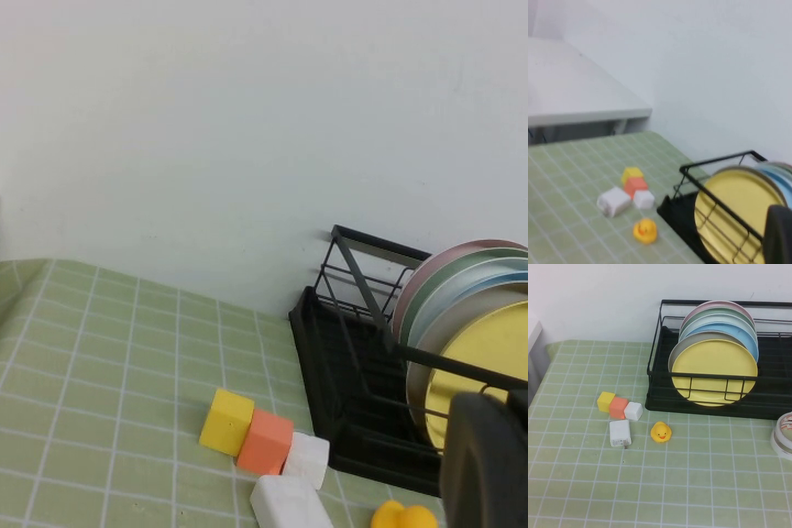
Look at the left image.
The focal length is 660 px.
Distance of the spot at pixel (153, 93) from the lens, in mm?
721 mm
Estimate the camera's range to the spot at pixel (25, 370). (in mm)
560 mm
Of the spot at pixel (516, 198) and the spot at pixel (278, 483), which one is farther from the camera?
the spot at pixel (516, 198)
depth check: the spot at pixel (190, 458) beyond the spot at pixel (227, 333)?
no
